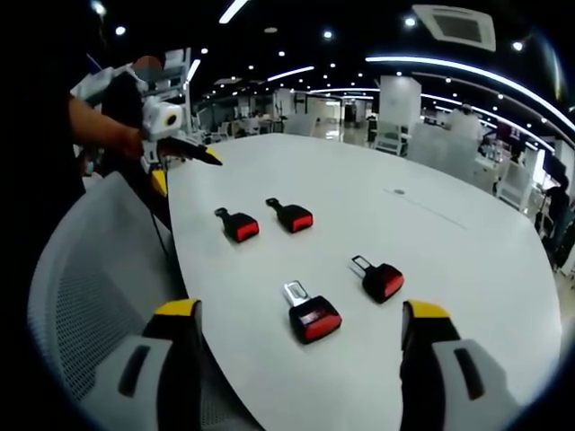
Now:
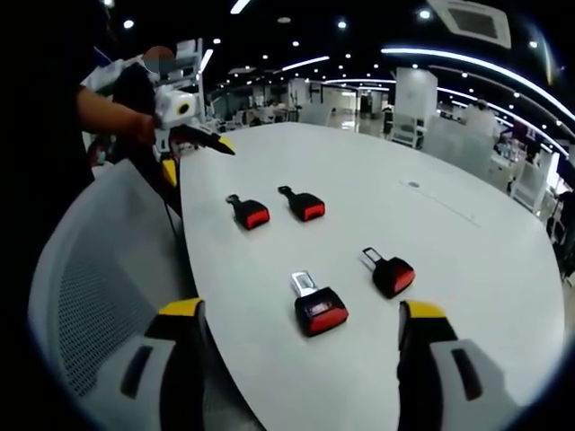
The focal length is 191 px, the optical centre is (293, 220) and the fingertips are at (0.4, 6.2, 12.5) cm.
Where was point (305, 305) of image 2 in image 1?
[299, 314]
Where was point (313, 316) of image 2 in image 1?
[307, 324]
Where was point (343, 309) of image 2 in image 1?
[337, 315]
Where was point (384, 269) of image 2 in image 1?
[373, 276]
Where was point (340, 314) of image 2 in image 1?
[334, 321]
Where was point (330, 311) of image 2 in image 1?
[324, 318]
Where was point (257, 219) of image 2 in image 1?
[247, 232]
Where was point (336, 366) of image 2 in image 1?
[333, 371]
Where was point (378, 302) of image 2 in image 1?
[370, 307]
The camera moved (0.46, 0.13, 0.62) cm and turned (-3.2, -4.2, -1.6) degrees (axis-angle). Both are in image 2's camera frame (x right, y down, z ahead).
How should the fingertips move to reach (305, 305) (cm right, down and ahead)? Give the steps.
Match in image 1: (299, 314)
Lens distortion: small
With the camera's turn undone = (299, 314) rotated by (3.2, 4.2, 1.6) degrees = (310, 302)
Parallax in x = 310 - 305 = 5 px, too small to triangulate
Estimated depth ≈ 19.2 cm
Right of the camera ≈ 1.2 cm
Down from the camera ≈ 9.2 cm
Offset = (right, down, depth) - fingertips = (1.2, 9.2, 19.2) - (0.4, 6.2, 12.5) = (0.8, 3.0, 6.7) cm
Between the fingers? no
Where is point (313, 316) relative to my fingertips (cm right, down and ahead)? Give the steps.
Match in image 1: (307, 324)
Lens distortion: too large to triangulate
Estimated depth ≈ 17.9 cm
Right of the camera ≈ 2.0 cm
Down from the camera ≈ 9.9 cm
Offset = (right, down, depth) - fingertips = (2.0, 9.9, 17.9) - (0.4, 6.2, 12.5) = (1.6, 3.7, 5.4) cm
Between the fingers? no
